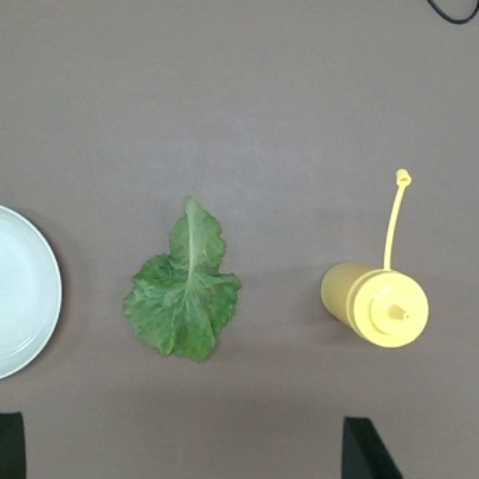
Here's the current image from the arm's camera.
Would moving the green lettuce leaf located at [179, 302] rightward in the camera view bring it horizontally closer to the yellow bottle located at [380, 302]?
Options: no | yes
yes
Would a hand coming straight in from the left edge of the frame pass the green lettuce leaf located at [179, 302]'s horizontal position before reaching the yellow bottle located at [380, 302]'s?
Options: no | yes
yes
